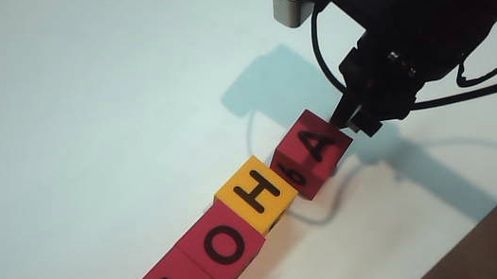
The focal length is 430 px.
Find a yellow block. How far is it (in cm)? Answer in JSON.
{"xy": [256, 192], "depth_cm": 35.2}
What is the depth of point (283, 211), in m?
0.354
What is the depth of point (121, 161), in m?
0.403
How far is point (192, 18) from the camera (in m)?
0.480
